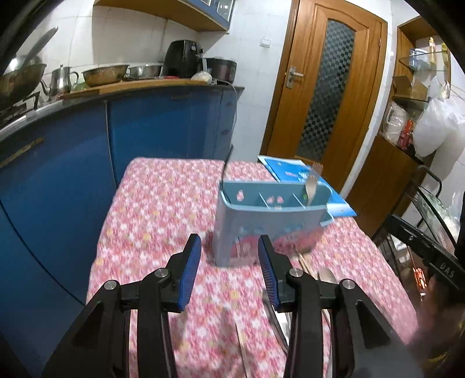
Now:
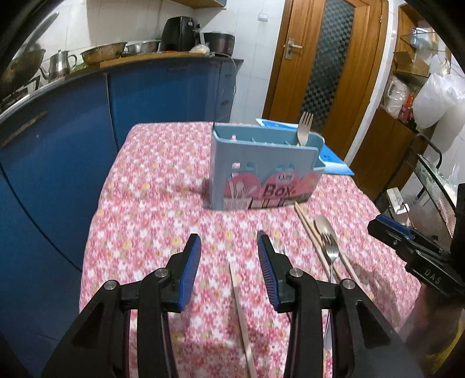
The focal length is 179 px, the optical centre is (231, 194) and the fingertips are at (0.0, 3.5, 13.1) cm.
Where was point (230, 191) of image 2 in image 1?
[237, 251]
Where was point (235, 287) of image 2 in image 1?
[241, 344]
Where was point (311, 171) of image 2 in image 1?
[318, 226]
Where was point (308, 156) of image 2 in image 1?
[317, 214]
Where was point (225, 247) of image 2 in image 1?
[231, 307]
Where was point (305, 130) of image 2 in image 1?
[313, 182]
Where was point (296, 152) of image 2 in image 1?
[305, 213]
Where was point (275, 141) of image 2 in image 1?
[282, 195]
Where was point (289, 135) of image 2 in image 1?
[297, 189]
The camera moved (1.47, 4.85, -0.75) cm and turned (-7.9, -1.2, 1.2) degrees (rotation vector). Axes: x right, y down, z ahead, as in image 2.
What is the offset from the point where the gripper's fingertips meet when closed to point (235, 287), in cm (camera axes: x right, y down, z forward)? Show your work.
Same point in image 1: (241, 344)
Lens distortion: too large to triangulate
Depth by eye: about 18.6 cm
Right of the camera: about 0.4 cm
Down from the camera: about 10.7 cm
From the fingertips = (right, down, depth) - fingertips = (0.4, 10.7, 18.6) - (0.0, 3.5, 13.1) = (0.4, 7.2, 5.5) cm
Between the fingers? no
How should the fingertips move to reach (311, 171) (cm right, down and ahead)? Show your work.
Same point in image 1: (318, 226)
Lens distortion: too large to triangulate
Depth by eye: about 25.9 cm
Right of the camera: about 12.5 cm
Down from the camera: about -3.5 cm
From the fingertips = (right, down, depth) - fingertips = (12.5, -3.5, 25.9) - (0.0, 3.5, 13.1) = (12.5, -7.0, 12.8) cm
Between the fingers? no
